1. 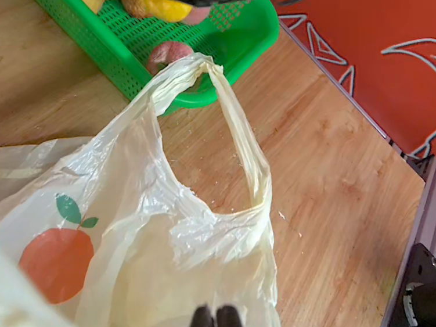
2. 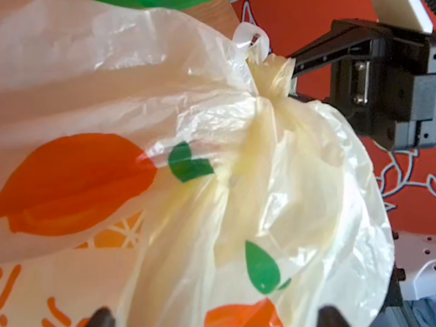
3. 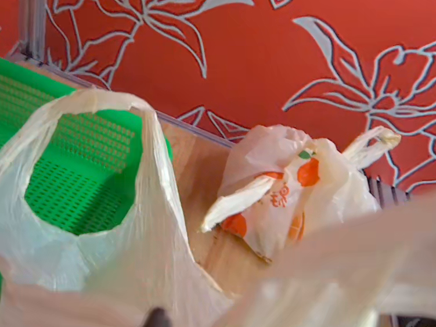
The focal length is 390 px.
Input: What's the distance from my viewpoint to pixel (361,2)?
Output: Around 60.1 cm.
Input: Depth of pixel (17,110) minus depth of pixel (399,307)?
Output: Around 46.9 cm.
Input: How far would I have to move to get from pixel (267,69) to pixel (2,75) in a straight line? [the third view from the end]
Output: Around 38.9 cm.
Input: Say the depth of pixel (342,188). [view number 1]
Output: Around 60.5 cm.
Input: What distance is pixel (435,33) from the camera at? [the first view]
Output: Around 63.9 cm.
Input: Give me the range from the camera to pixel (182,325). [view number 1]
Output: Around 29.6 cm.
